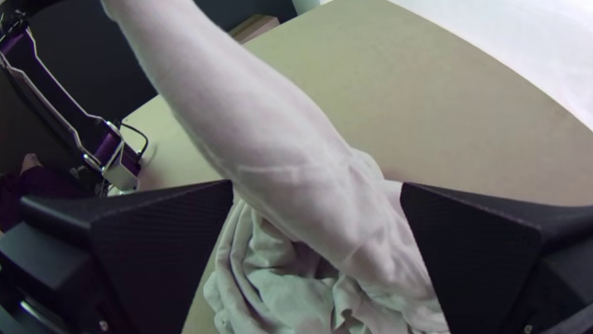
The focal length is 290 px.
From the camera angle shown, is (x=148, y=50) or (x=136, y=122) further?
(x=136, y=122)

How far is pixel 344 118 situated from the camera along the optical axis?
1.313 ft

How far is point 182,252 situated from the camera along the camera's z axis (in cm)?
7.8

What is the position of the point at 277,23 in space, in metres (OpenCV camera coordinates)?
(-0.107, -0.741, 1.349)

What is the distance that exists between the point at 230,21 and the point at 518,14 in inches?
59.68

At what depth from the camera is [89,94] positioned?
4.557ft

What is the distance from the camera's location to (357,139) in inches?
14.62

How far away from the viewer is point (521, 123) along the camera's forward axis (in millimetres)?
281

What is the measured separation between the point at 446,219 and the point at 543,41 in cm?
39.3

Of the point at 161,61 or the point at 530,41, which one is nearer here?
the point at 161,61

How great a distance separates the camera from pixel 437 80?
1.228 ft

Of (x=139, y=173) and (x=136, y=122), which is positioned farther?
(x=136, y=122)

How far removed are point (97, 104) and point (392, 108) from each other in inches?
70.50

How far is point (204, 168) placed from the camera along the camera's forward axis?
0.448 meters

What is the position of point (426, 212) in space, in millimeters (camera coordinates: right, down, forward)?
(44, 17, 91)

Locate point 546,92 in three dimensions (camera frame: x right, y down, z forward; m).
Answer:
(0.374, -0.092, 0.293)

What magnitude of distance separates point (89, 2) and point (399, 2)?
1529mm

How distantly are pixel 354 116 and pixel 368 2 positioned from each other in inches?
15.01

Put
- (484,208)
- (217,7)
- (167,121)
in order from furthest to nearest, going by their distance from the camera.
(217,7)
(167,121)
(484,208)

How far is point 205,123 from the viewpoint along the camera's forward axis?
0.108 meters

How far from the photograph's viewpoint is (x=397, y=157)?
33.3 centimetres

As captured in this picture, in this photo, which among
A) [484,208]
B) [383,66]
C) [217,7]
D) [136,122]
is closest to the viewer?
[484,208]

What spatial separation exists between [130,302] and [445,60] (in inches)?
18.97
